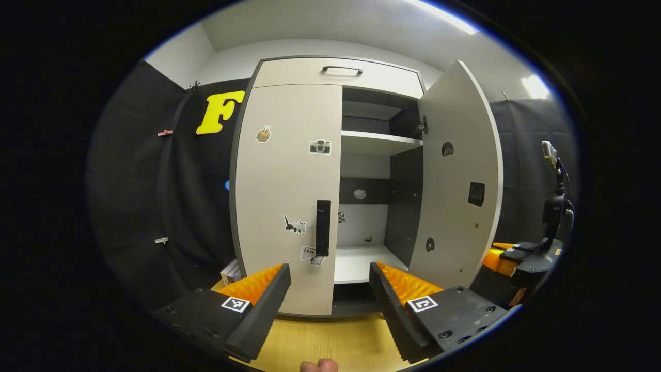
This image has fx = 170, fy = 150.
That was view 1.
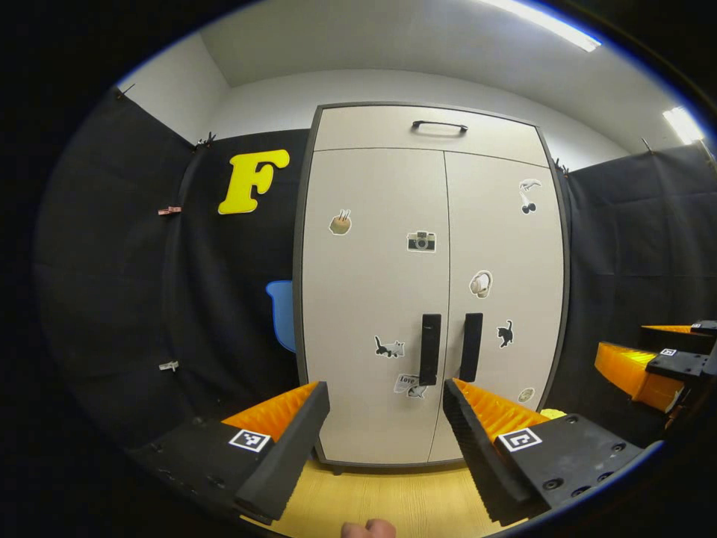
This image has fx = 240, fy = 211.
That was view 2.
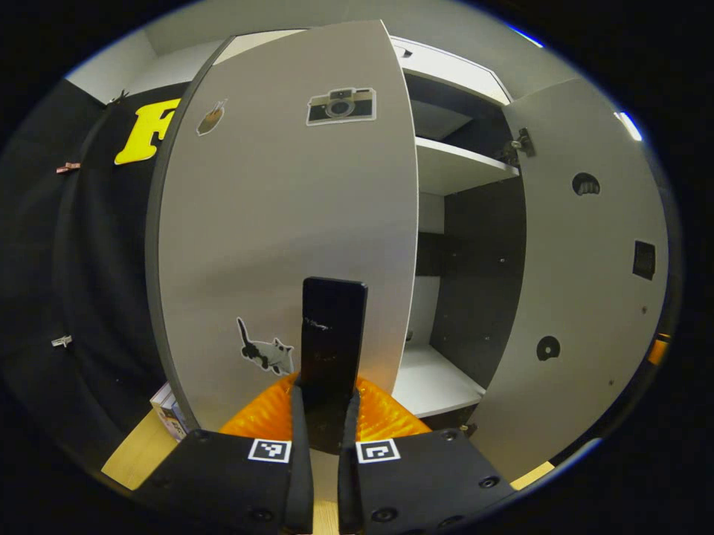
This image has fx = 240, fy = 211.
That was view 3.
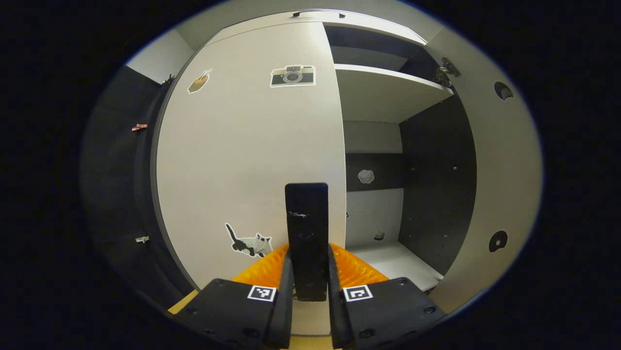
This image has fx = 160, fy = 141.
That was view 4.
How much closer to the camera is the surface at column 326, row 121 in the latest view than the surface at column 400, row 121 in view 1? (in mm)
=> 417
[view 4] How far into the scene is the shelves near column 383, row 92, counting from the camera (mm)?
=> 243
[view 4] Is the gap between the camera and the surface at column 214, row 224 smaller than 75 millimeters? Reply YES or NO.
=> NO
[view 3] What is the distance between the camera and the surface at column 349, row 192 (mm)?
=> 144
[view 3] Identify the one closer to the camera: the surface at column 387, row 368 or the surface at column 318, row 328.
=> surface at column 318, row 328
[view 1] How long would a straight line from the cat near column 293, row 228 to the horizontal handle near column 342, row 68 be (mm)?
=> 521
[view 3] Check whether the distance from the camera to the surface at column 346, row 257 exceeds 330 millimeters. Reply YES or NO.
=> NO
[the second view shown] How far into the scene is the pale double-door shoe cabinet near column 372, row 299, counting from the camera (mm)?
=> 405
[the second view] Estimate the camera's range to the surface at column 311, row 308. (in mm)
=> 412
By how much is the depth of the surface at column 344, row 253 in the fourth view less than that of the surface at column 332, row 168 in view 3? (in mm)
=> 31
